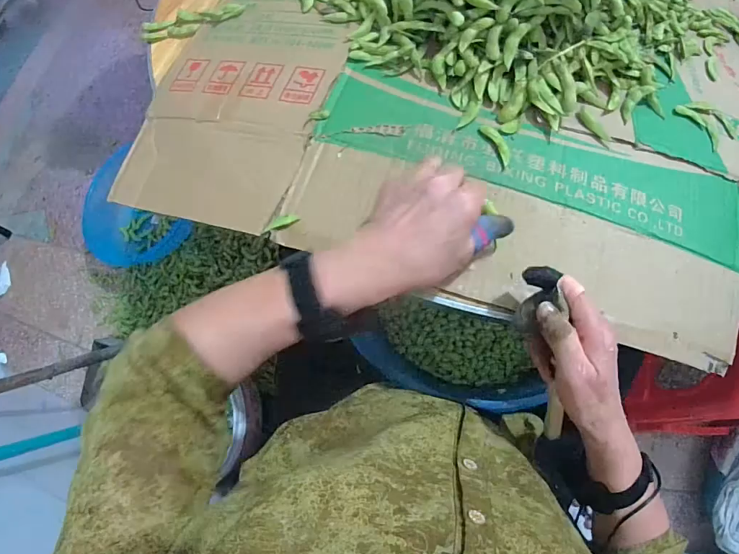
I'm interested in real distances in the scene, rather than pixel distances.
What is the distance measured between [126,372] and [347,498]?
0.570 ft

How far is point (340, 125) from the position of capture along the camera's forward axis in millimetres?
436

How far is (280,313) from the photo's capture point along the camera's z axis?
30.3 cm

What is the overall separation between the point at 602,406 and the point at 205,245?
112.4cm

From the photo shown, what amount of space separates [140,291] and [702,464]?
1710 millimetres

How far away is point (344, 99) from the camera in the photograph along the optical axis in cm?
44.5

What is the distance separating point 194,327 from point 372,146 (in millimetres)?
244

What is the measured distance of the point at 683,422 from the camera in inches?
34.65

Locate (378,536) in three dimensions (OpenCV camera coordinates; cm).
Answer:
(0.4, 13.7, 20.6)

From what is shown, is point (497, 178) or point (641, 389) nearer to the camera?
point (497, 178)

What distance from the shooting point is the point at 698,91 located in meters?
0.416

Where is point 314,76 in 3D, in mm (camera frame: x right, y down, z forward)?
(-62, -225, 459)

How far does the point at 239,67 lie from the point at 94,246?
1109mm

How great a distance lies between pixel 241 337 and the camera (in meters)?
0.300

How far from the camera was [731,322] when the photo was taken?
13.57 inches

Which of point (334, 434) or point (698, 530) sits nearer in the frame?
point (334, 434)

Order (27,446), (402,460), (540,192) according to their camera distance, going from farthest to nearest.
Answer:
1. (27,446)
2. (540,192)
3. (402,460)

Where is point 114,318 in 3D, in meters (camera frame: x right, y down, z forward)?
(-0.770, 0.113, 1.174)

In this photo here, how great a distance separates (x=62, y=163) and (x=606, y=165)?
70.39 inches

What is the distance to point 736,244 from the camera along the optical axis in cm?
36.8

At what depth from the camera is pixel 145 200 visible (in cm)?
43.3

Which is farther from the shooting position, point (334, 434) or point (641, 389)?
point (641, 389)

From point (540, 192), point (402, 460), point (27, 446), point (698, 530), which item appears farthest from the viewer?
point (698, 530)
